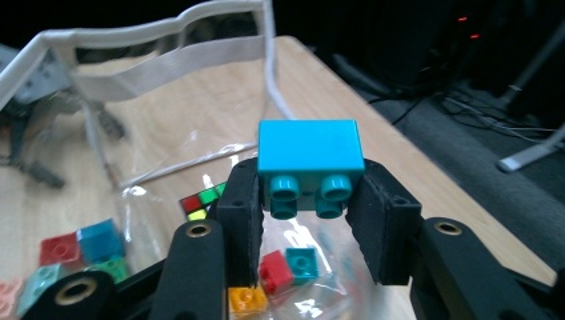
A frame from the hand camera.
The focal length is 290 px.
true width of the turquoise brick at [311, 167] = 0.028 metres
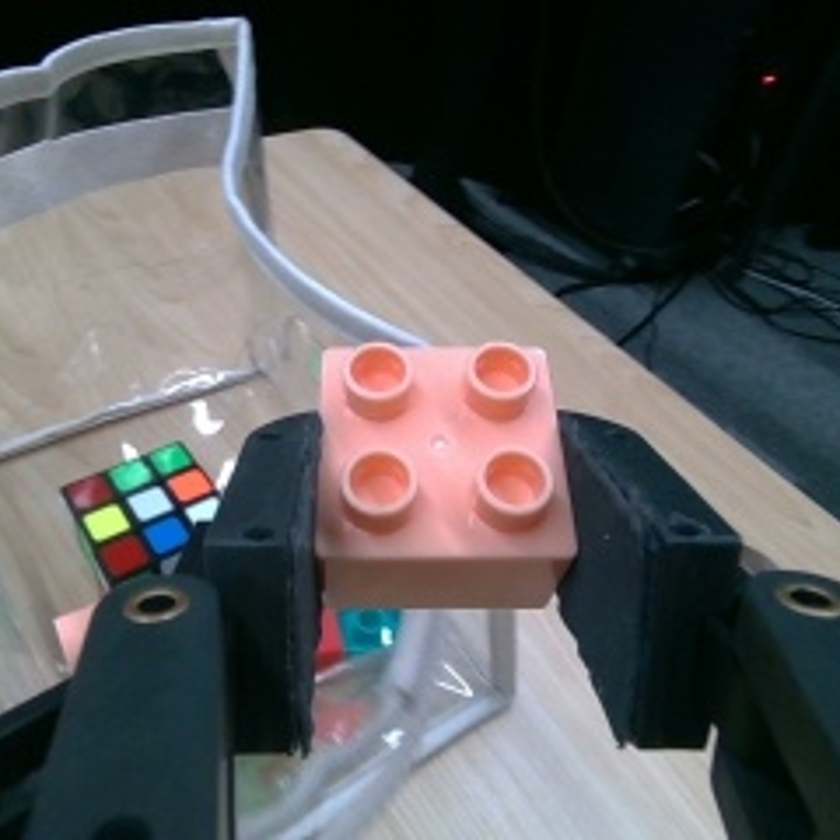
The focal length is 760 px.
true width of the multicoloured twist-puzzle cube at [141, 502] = 0.055 metres
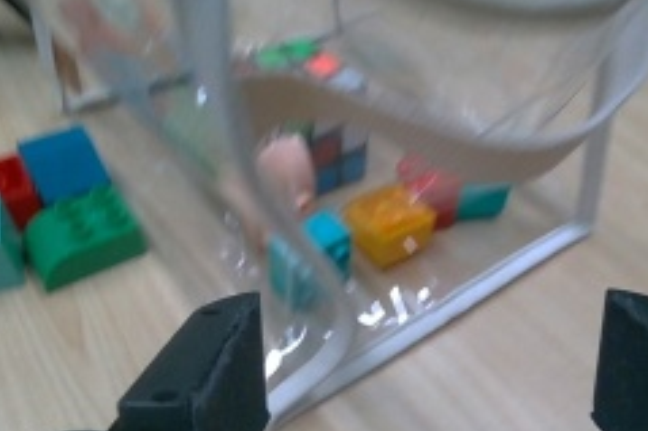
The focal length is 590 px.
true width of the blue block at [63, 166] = 0.029 metres
